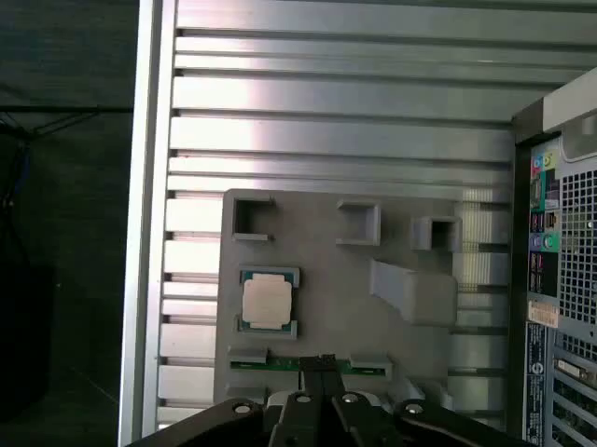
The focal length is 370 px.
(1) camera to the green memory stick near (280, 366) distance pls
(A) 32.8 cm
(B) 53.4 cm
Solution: (A)
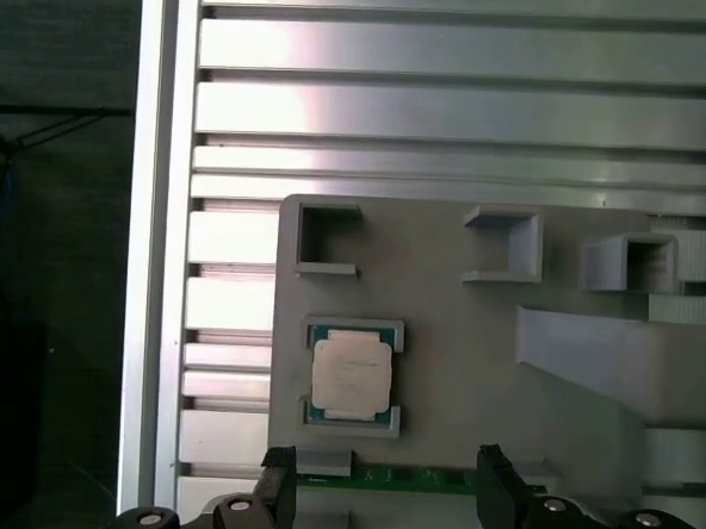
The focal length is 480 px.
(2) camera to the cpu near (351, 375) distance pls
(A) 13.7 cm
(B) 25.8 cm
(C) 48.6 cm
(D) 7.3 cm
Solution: (B)
